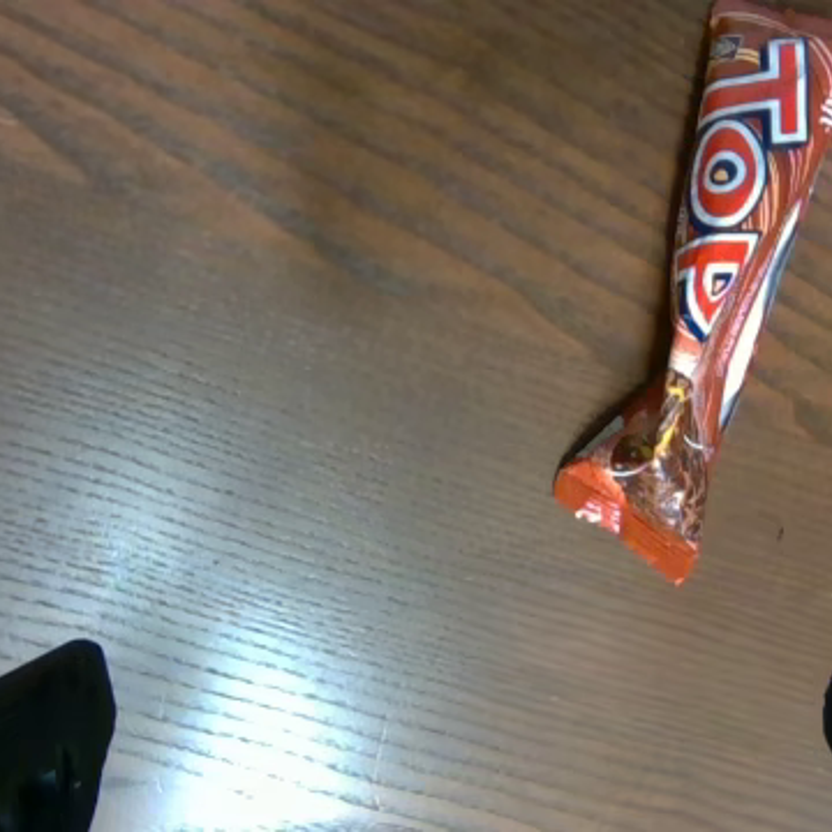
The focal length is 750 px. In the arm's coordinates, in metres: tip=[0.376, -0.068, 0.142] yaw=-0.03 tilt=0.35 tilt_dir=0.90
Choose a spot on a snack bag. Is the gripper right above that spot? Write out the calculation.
Snack bag: at (789, 58)
Going straight down, the gripper lands at: (363, 440)
Offset right in the picture ≈ 0.120 m
Offset up in the picture ≈ 0.116 m
Picture right, in the arm's axes = (cos(yaw), sin(yaw)) = (cos(-0.03), sin(-0.03)) = (1.000, -0.030)
Picture up, in the arm's axes = (-sin(yaw), cos(yaw)) = (0.030, 1.000)
Move = offset right × picture right + offset up × picture up = 0.120 × (1.000, -0.030) + 0.116 × (0.030, 1.000) = (0.123, 0.112) m
Target = tip + move = (0.376, -0.068) + (0.123, 0.112) = (0.499, 0.044) m
Length of the move = √(0.123² + 0.112²) = 0.166 m
Lined up (within 0.02 m)? 0.166 ≥ 0.02, so no
